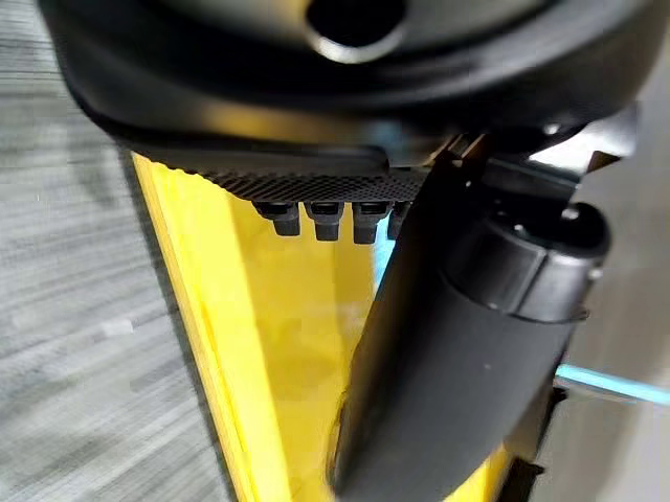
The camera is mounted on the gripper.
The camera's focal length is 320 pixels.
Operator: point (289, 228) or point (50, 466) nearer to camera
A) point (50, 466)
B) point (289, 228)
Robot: B
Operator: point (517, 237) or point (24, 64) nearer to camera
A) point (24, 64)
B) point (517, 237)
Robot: B
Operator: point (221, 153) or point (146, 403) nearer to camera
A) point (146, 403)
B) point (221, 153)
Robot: B
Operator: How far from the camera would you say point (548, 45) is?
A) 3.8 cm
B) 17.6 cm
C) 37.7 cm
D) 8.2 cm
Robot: A
